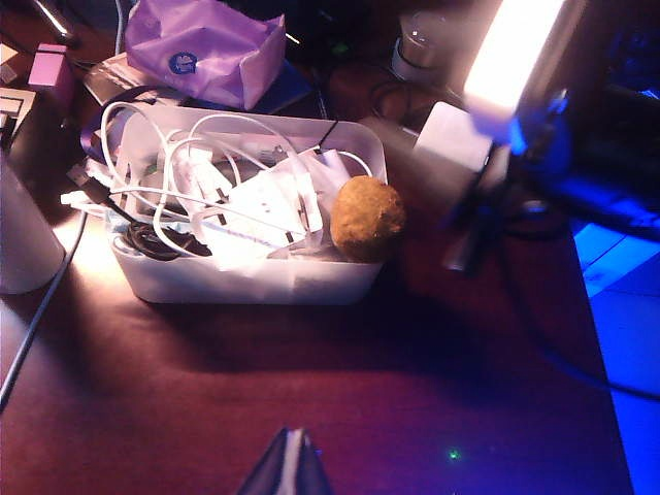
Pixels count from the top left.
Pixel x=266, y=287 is 3.5cm above the tabletop.
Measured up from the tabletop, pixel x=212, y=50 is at 7.6cm.
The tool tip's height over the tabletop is 30.0cm.
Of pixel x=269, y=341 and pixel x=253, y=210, pixel x=269, y=341 is lower.
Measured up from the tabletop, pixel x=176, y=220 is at 7.2cm.
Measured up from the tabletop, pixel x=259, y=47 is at 8.7cm.
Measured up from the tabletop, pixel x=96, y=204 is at 8.7cm.
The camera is 40.1cm above the tabletop.
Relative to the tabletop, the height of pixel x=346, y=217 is 11.1cm.
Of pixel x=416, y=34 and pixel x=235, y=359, pixel x=416, y=34 is higher.
